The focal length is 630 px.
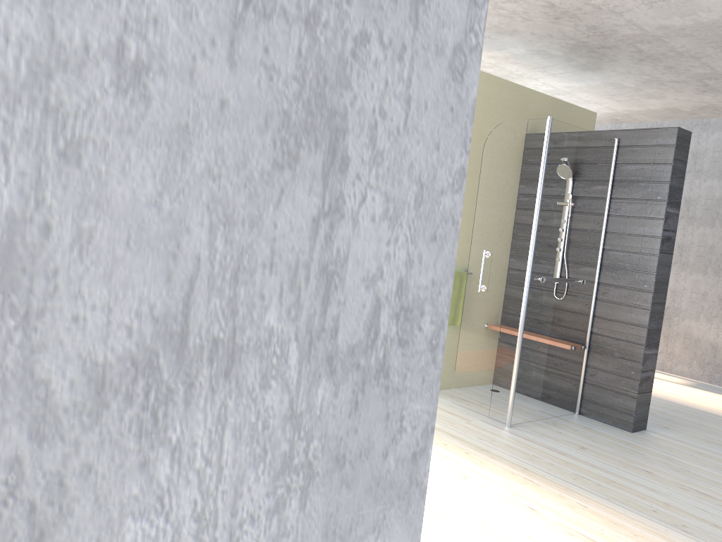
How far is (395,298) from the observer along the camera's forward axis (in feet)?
0.89

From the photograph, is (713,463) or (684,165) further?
(684,165)

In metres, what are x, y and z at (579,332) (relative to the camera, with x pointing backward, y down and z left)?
(-4.59, 0.45, -1.61)

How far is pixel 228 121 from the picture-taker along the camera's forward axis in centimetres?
21

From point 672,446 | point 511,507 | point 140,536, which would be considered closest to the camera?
point 140,536

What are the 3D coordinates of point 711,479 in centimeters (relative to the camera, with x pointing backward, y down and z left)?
(-366, 122, -205)

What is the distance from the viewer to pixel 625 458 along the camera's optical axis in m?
3.86

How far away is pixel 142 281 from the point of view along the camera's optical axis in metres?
0.20

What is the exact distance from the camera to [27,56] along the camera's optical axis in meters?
0.17

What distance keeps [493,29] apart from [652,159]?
4.84ft

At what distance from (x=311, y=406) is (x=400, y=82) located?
0.14 m

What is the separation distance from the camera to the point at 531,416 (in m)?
4.35

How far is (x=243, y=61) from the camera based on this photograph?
0.21 m

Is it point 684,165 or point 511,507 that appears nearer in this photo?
point 511,507

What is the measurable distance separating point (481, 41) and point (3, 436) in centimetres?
24

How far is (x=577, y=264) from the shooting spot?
4.46 m

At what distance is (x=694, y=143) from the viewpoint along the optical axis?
6.75m

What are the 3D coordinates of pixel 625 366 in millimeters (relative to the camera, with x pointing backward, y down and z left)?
(-4470, 683, -1893)

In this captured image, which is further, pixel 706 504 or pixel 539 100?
pixel 539 100

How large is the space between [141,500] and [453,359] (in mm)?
4946

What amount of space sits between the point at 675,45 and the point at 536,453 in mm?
3048

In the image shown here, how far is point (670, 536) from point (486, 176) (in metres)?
2.52

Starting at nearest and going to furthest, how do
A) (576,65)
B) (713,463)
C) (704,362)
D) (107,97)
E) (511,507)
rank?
(107,97) → (511,507) → (713,463) → (576,65) → (704,362)
